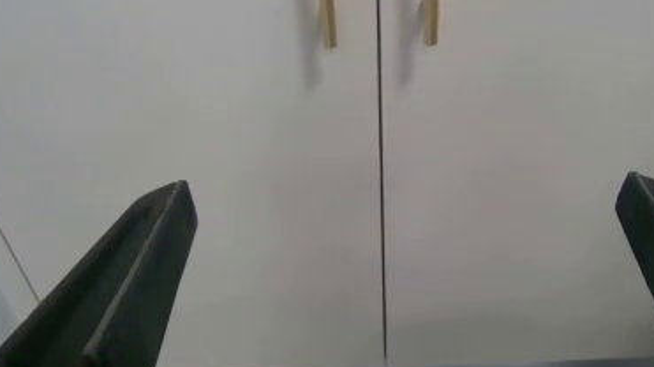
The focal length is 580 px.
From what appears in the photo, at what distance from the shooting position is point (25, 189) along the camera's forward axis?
1.917 ft

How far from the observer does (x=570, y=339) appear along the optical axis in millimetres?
711

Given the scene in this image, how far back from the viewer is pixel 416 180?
573mm

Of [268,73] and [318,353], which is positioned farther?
[318,353]

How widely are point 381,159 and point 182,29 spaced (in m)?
0.213

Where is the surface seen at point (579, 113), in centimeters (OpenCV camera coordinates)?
(23.6, -6.5, 52.7)

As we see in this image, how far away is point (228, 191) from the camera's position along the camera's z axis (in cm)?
58.4

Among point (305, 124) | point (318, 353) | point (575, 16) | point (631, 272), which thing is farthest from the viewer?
point (318, 353)

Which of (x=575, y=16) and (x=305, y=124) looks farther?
(x=305, y=124)

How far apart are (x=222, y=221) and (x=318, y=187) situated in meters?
0.108

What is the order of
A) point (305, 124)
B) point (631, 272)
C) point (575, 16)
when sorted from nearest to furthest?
point (575, 16) → point (305, 124) → point (631, 272)

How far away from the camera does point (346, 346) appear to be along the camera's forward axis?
72.2 cm

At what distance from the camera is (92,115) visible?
537mm

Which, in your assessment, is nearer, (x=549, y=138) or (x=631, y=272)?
(x=549, y=138)

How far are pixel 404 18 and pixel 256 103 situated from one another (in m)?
0.150

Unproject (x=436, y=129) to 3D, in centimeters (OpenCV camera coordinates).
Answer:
(10.3, -5.0, 54.0)

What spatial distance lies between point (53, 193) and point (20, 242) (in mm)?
84

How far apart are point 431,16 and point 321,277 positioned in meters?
0.320

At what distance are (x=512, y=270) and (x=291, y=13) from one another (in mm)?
376

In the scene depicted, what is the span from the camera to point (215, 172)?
57.0cm

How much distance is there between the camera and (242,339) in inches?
28.09

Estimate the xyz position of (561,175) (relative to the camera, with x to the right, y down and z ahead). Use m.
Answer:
(0.237, -0.008, 0.567)

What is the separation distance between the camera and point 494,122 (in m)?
0.535
